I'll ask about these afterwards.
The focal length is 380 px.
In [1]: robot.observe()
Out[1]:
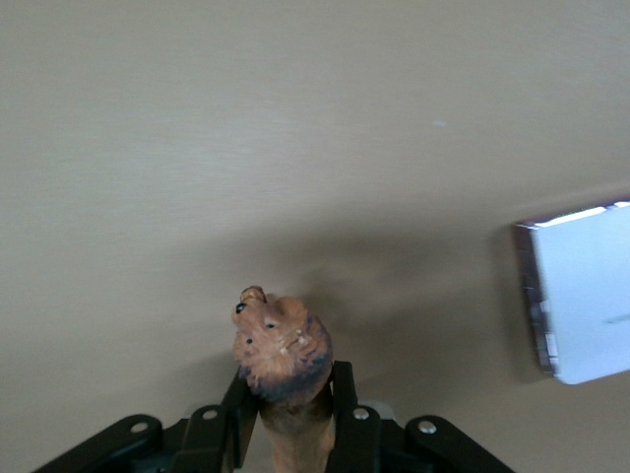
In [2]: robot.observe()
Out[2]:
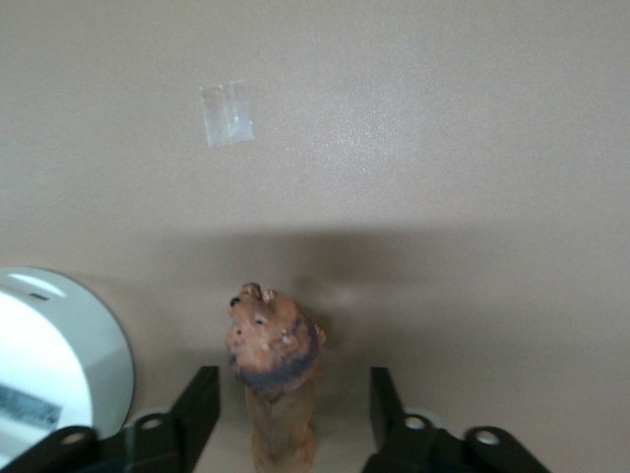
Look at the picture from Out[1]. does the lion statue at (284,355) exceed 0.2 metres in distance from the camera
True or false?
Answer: false
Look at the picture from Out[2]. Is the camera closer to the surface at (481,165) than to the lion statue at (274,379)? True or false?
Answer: false
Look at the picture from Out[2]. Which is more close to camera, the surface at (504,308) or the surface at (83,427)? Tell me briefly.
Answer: The surface at (83,427), I think.
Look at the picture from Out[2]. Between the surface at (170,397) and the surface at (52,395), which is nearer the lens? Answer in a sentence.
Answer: The surface at (52,395) is nearer the lens.
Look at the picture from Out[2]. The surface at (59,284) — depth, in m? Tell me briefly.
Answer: Close to 0.197 metres.
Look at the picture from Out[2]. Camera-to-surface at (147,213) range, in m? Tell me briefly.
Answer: Looks like 0.198 metres.
